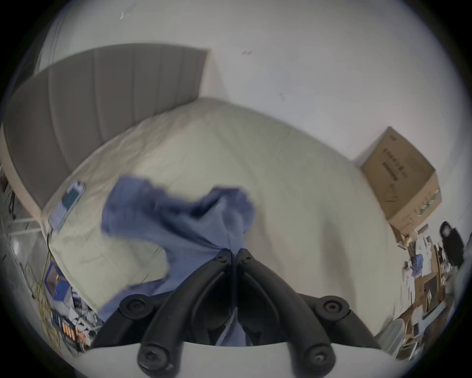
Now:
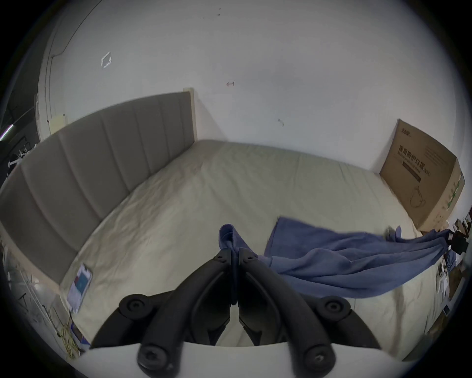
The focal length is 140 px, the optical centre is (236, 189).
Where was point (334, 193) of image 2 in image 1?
[317, 162]
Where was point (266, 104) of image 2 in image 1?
[273, 79]
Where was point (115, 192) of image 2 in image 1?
[123, 119]
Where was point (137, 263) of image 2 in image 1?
[139, 174]
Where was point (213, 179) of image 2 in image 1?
[216, 125]
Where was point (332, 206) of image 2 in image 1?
[313, 169]
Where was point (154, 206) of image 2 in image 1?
[160, 134]
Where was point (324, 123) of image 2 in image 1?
[320, 109]
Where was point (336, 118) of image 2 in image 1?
[332, 108]
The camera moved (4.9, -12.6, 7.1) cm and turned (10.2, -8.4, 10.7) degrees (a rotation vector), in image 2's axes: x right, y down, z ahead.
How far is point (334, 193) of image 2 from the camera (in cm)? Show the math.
In image 1: (317, 162)
Lens distortion: too large to triangulate
Depth by eye: about 50.2 cm
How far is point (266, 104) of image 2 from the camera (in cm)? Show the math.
In image 1: (273, 79)
Lens distortion: too large to triangulate
Depth by eye: about 74.8 cm
